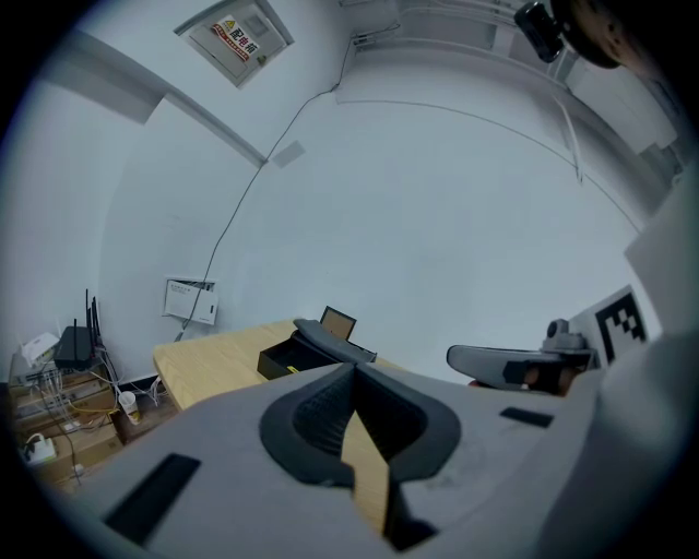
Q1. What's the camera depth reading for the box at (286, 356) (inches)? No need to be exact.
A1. 17 inches

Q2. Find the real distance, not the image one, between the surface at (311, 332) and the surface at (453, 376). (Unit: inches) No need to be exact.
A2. 24 inches

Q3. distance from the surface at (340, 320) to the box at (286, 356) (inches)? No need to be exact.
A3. 12 inches

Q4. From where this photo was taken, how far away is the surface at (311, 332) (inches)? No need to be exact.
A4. 18 inches

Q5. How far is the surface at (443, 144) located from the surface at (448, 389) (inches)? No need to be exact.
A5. 39 inches

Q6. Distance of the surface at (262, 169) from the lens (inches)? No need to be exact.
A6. 33 inches

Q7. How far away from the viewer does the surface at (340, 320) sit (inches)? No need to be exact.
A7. 28 inches

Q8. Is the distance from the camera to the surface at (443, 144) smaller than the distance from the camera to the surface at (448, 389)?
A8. no

